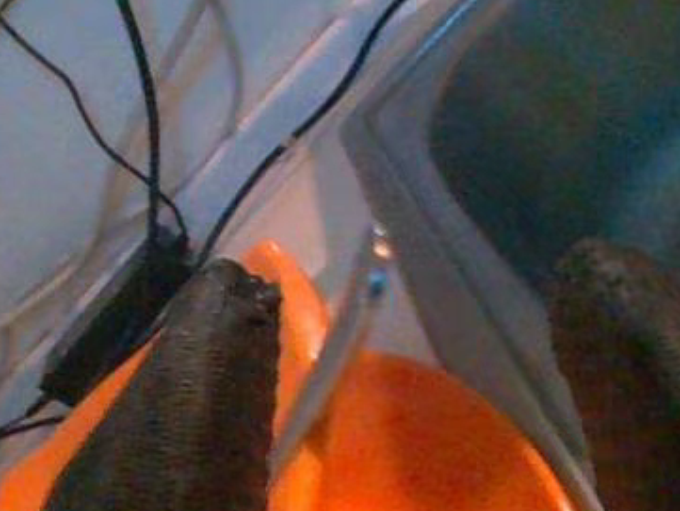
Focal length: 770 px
Looking through the camera, the surface at column 458, row 215 is about 30.8 cm away.
The range from the camera to the surface at column 656, row 412 is 7.2 cm.
The distance between the lens and the surface at column 466, row 304 is 25.3 cm.
The nearer to the camera, of the surface at column 306, row 132 and the surface at column 419, row 410, is the surface at column 419, row 410.
From the lens, the surface at column 662, row 151 is about 44.3 cm away.
